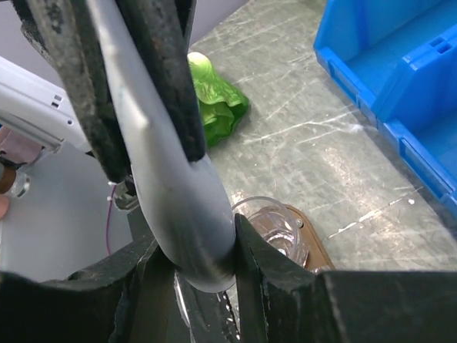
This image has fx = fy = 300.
**the toothpaste at (166, 166) less than 0.2 meters from the end effector fingertips
Write 1 for yes and 0 for no.**
1

